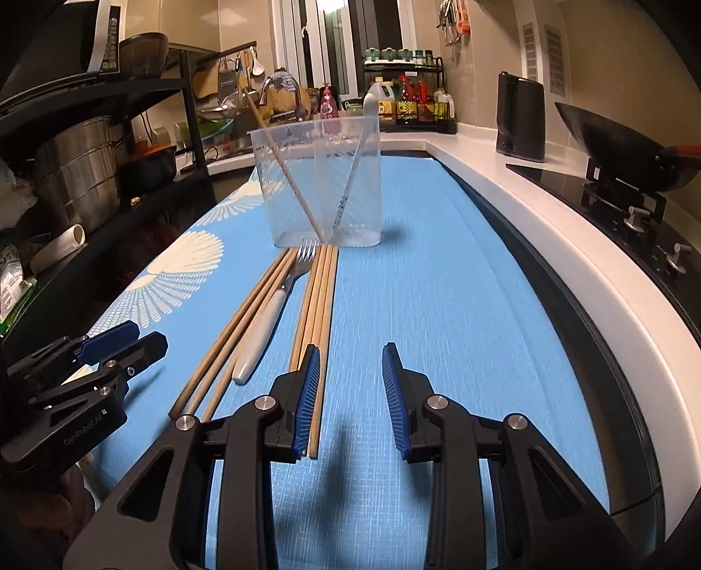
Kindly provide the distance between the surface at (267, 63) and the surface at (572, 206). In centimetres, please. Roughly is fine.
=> 153
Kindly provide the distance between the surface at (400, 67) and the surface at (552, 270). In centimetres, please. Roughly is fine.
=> 126
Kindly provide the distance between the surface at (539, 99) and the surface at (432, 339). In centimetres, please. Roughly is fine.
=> 75
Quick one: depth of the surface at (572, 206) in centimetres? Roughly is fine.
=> 28
